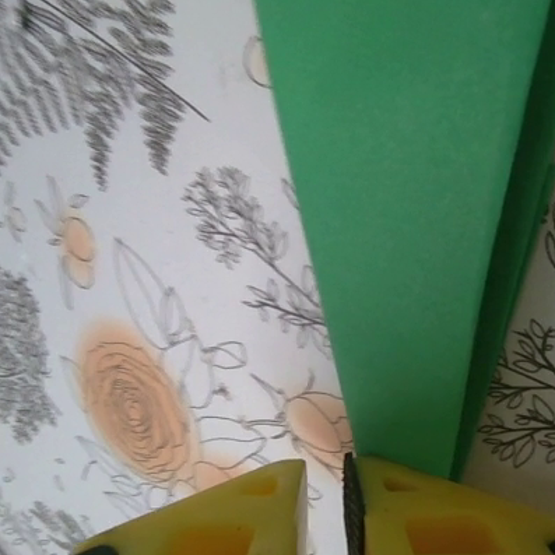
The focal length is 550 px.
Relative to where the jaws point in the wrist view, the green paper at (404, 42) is 6.9 cm up.
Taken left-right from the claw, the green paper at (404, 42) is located 0.9 cm to the right.
